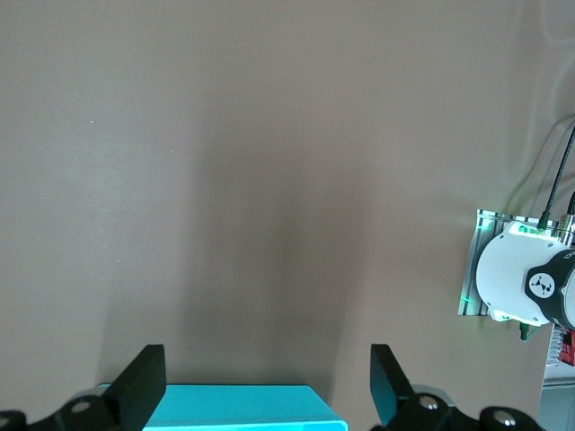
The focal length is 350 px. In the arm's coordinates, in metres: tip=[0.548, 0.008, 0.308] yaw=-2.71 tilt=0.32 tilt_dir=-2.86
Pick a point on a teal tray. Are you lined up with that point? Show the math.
Teal tray: pixel (225, 418)
Where the gripper would land: (208, 237)
Error right in the picture ≈ 0.003 m
Error up in the picture ≈ -0.206 m
Picture right, in the arm's axes = (cos(yaw), sin(yaw)) = (cos(-2.71), sin(-2.71)) = (-0.908, -0.418)
Picture up, in the arm's axes = (-sin(yaw), cos(yaw)) = (0.418, -0.908)
Move = error right × picture right + error up × picture up = 0.003 × (-0.908, -0.418) + (-0.206) × (0.418, -0.908) = (-0.089, 0.186) m
Goal = tip + move = (0.548, 0.008) + (-0.089, 0.186) = (0.459, 0.194) m
Length of the move = √((-0.089)² + 0.186²) = 0.206 m
Lined up (within 0.02 m)? 0.206 ≥ 0.02, so no
